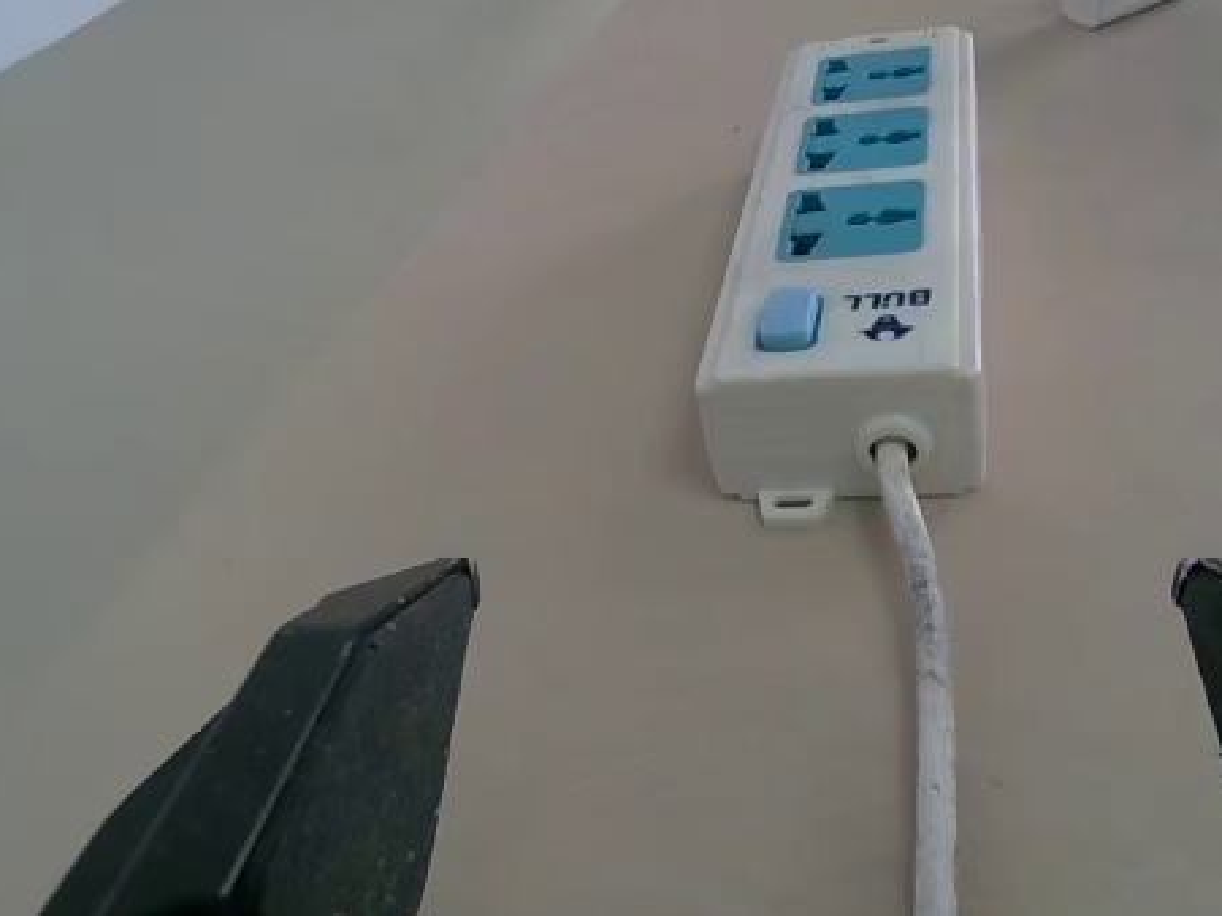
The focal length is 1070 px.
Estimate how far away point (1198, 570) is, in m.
0.097
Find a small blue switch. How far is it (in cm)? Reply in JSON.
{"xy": [789, 318], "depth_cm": 21.2}
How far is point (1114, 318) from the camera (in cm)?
25.2
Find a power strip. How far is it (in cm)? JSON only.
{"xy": [844, 337], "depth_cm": 20.9}
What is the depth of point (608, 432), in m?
0.257
